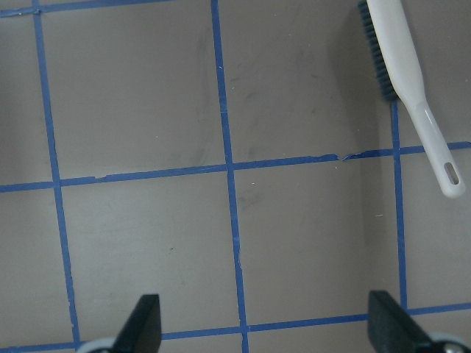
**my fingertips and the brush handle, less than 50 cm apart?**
Yes.

